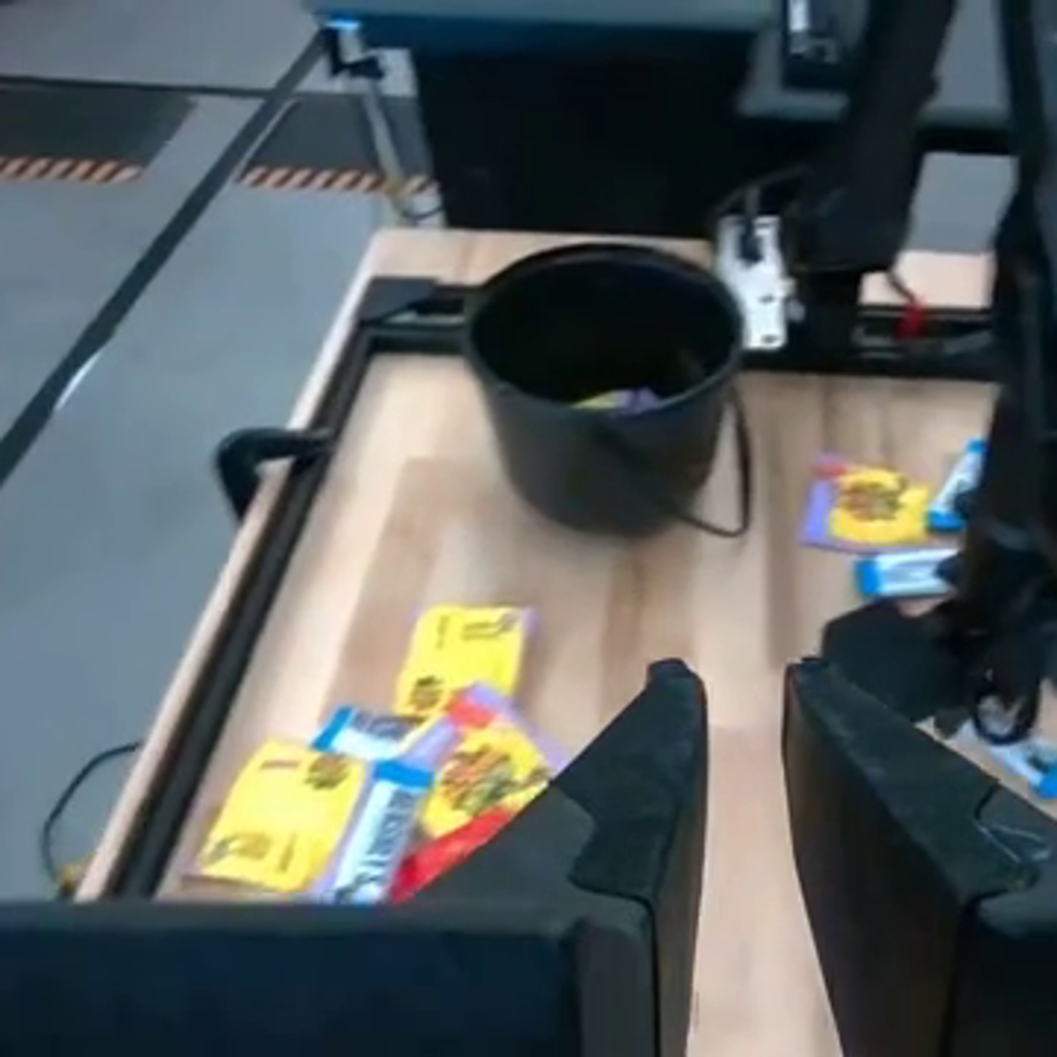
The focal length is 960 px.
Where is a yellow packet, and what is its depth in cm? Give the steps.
Position in the image: (283, 820)
Edge pixels: (253, 885), (315, 749)
Apparent size = √((315 − 253)² + (885 − 749)²) = 149 px
Actual size ≈ 7.6 cm
Depth = focal length × actual size ÷ apparent size = 960 × 7.6 ÷ 149 = 49.0 cm
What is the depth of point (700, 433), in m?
0.583
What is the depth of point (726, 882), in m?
0.497
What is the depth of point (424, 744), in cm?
53.1
